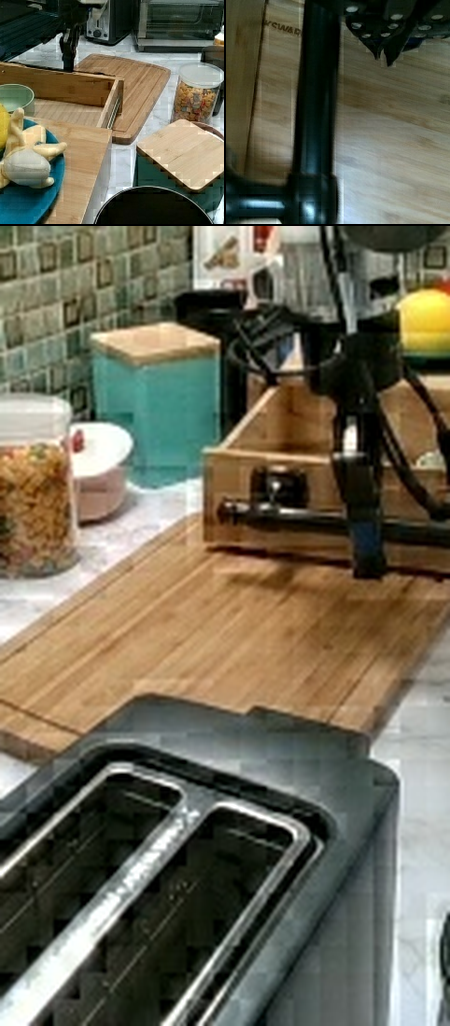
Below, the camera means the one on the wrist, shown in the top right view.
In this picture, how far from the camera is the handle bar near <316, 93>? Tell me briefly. From where the picture was taken, the handle bar near <316, 93> is about 0.15 meters away.
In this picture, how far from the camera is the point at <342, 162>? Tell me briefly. From where the picture was taken, the point at <342, 162> is about 0.21 meters away.
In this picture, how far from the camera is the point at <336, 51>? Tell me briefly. From where the picture was taken, the point at <336, 51> is about 0.16 meters away.
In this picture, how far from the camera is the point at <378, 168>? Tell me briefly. From where the picture was taken, the point at <378, 168> is about 0.21 meters away.
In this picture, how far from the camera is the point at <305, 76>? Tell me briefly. From where the picture was taken, the point at <305, 76> is about 0.16 meters away.
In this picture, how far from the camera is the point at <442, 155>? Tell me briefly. From where the picture was taken, the point at <442, 155> is about 0.22 meters away.
